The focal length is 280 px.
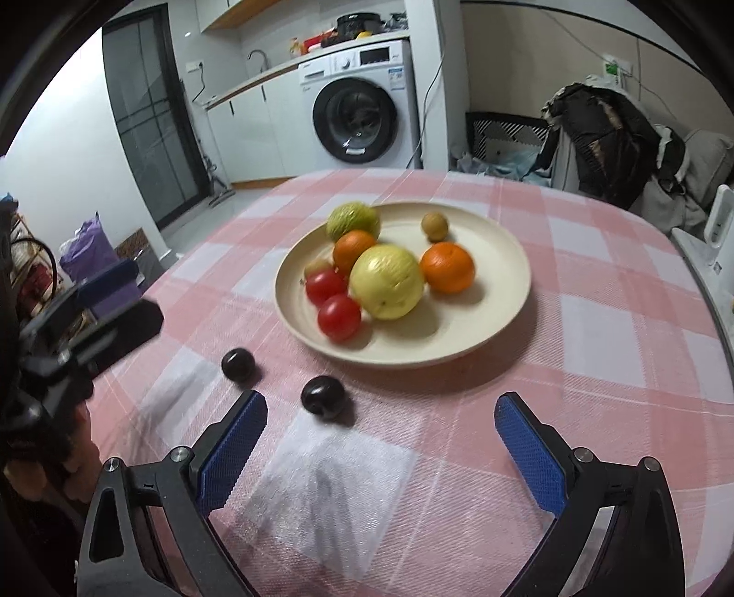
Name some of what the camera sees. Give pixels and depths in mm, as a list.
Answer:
- checked tablecloth (596, 367): 148 mm

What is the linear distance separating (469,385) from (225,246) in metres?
0.344

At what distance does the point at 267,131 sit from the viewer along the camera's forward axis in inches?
64.17

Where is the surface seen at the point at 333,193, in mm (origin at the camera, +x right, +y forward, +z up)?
(-72, 398, 189)

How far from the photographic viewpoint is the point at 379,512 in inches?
4.49

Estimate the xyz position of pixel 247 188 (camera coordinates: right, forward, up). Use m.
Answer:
(-1.211, 2.174, 1.168)

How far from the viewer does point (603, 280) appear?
0.667 feet

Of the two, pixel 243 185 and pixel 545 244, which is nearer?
pixel 545 244

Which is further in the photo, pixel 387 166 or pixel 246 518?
pixel 387 166

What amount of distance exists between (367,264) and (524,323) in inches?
4.66

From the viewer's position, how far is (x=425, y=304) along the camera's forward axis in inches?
8.01

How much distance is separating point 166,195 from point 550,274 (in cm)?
273.9

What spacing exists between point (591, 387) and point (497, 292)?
99 millimetres

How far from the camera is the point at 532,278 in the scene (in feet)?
0.704

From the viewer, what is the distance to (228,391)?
0.175 meters

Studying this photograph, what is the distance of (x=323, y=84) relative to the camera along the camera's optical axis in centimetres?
111.5

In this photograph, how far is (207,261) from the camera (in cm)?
31.2

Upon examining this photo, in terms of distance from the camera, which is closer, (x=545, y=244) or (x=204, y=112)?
(x=545, y=244)
